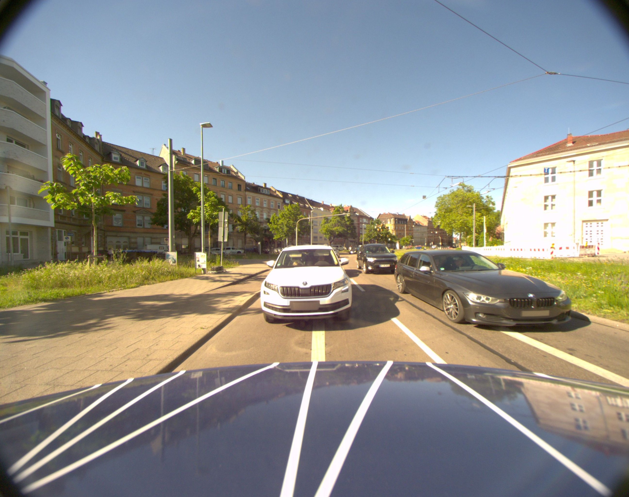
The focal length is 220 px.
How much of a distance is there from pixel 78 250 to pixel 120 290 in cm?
3091

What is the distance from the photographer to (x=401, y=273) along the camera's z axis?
696 cm

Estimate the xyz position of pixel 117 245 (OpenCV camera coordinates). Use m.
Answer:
(-33.28, -0.94, 37.09)

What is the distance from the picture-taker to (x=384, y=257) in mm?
11661

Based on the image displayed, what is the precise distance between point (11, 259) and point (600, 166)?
6274 cm

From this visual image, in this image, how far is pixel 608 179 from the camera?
83.2 ft

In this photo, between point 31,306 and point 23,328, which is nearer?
point 23,328

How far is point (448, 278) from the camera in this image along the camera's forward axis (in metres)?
4.81

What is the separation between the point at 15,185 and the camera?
1994cm

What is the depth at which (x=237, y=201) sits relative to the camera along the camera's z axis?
54462 mm

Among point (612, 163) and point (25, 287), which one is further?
point (612, 163)

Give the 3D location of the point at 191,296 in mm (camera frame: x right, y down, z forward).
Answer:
(-4326, 1569, 7658)

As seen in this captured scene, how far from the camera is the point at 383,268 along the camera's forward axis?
1132cm

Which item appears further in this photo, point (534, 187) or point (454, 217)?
point (454, 217)

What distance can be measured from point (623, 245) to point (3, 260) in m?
62.7

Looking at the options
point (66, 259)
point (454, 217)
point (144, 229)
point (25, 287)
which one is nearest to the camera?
point (25, 287)

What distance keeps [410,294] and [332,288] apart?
3169 millimetres

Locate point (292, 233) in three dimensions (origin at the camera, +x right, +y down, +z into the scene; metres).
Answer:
(-4.88, -3.54, 45.40)

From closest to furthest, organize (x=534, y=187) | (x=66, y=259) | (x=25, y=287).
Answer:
(x=25, y=287), (x=66, y=259), (x=534, y=187)

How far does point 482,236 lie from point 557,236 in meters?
12.3

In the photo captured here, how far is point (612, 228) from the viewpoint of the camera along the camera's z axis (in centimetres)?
2529

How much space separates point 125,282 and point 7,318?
13.1 feet

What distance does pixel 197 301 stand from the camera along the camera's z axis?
688 centimetres
